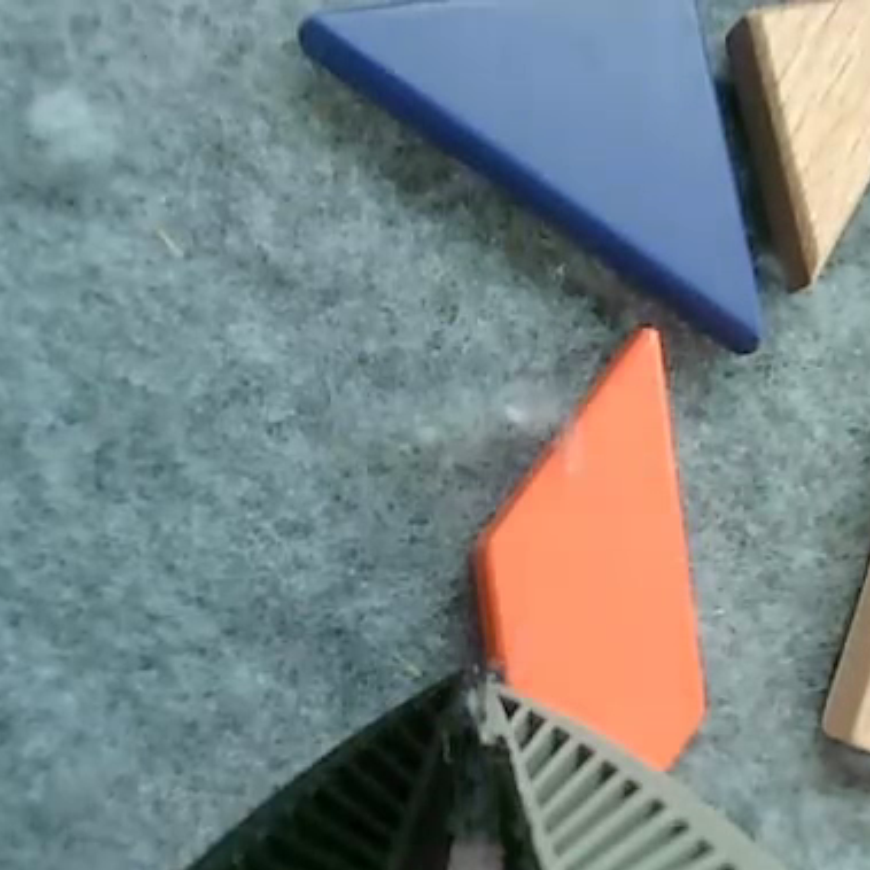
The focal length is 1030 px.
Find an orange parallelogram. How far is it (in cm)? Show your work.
Location: (595, 563)
Edges: (474, 571), (688, 545)
Size in the image = sqrt((688 - 474)^2 + (571 - 545)^2) = 216 px
Actual size ≈ 2.6 cm
Distance = focal length * actual size / size in the image = 1030 * 2.6 / 216 = 12.4 cm
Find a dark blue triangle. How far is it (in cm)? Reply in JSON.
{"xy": [568, 115], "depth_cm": 11.9}
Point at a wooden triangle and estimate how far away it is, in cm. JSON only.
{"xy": [832, 104], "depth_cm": 12.6}
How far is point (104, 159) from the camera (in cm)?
11.5
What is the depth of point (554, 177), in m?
0.119
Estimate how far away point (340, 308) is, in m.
0.122
